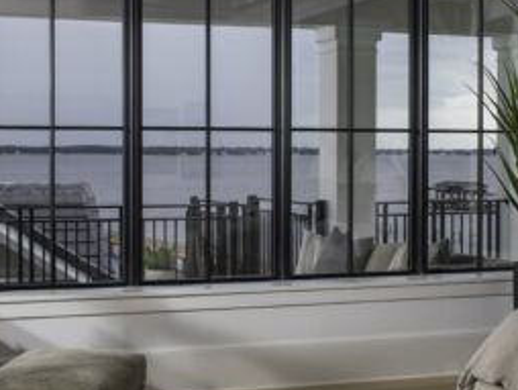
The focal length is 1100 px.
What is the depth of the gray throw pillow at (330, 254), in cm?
637.9
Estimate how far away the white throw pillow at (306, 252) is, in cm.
633.8
